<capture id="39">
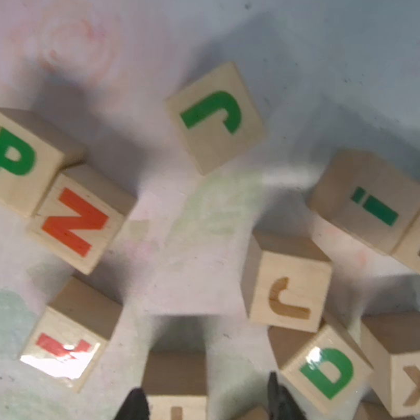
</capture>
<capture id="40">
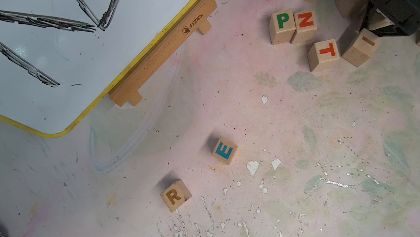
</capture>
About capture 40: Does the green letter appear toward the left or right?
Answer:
right
